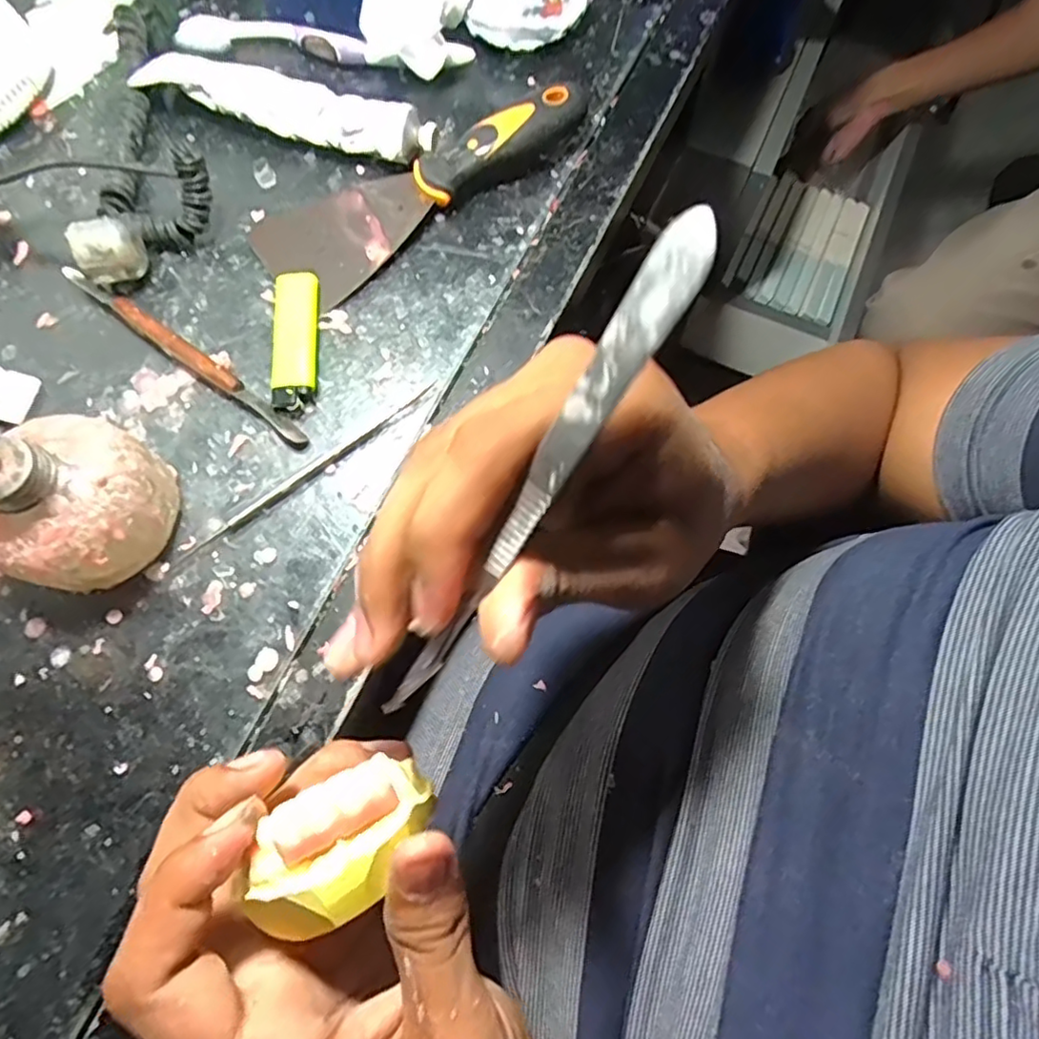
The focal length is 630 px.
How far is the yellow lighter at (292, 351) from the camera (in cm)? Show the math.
Edge pixels: (296, 272), (293, 413)
True size parallel to the image plane: about 7.5 cm
Apparent size = sqrt((296 - 293)^2 + (413 - 272)^2) = 141 px
Depth = focal length * true size / apparent size = 630 * 7.5 / 141 = 33.5 cm
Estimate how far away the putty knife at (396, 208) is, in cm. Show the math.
Edge pixels: (260, 262), (587, 110)
True size parallel to the image plane: about 20.7 cm
Apparent size = sqrt((587 - 260)^2 + (262 - 110)^2) = 361 px
Depth = focal length * true size / apparent size = 630 * 20.7 / 361 = 36.1 cm
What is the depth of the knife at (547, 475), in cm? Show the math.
Edge pixels: (704, 204), (401, 707)
True size parallel to the image plane: about 14.3 cm
Apparent size = sqrt((704 - 401)^2 + (707 - 204)^2) = 587 px
Depth = focal length * true size / apparent size = 630 * 14.3 / 587 = 15.3 cm
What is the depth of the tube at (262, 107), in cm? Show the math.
Edge pixels: (138, 69), (431, 143)
True size parallel to the image plane: about 18.0 cm
Apparent size = sqrt((431 - 138)^2 + (143 - 69)^2) = 302 px
Depth = focal length * true size / apparent size = 630 * 18.0 / 302 = 37.5 cm
